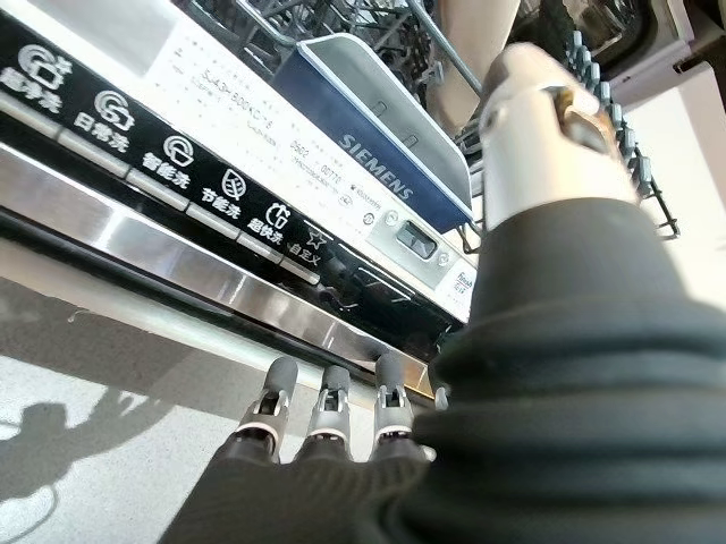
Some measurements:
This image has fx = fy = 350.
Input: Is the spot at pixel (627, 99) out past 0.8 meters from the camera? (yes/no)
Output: no
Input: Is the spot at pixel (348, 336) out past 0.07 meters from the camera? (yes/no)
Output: yes
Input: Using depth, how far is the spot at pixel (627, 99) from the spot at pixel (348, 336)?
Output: 49.9 centimeters
